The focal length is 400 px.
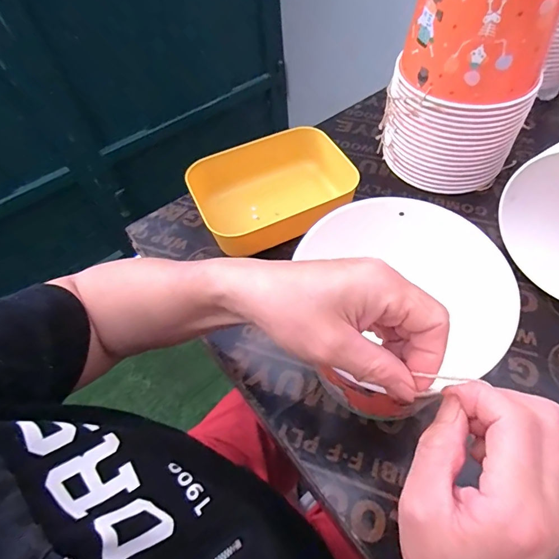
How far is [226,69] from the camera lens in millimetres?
1296

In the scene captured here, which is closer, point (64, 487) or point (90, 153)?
point (64, 487)

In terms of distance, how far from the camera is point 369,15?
130.7 centimetres

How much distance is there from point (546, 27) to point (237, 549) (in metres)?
0.511

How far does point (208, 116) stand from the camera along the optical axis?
1382 millimetres

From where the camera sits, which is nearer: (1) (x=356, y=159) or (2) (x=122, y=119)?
(1) (x=356, y=159)

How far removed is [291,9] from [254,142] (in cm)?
104.5

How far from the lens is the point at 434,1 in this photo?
36.8 centimetres

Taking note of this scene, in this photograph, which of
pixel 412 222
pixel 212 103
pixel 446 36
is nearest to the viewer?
pixel 412 222

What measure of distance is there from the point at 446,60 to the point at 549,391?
0.342 m

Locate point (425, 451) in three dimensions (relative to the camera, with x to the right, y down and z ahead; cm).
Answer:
(7.6, 8.8, 21.2)

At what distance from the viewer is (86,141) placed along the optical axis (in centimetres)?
120.7

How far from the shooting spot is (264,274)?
23.8 centimetres

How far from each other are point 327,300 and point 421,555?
0.416 ft

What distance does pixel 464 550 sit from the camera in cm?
18.4

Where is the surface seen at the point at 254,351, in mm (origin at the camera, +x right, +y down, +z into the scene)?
(-24, 71, 414)

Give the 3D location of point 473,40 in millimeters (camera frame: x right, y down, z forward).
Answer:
(190, -235, 363)

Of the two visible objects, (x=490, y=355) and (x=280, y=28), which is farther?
(x=280, y=28)

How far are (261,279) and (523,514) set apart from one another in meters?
0.165

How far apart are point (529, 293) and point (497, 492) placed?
1.014ft

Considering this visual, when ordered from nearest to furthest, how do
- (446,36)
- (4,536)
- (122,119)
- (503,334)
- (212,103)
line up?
(4,536)
(503,334)
(446,36)
(122,119)
(212,103)

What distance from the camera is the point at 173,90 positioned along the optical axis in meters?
1.227

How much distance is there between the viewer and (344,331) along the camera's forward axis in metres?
0.215
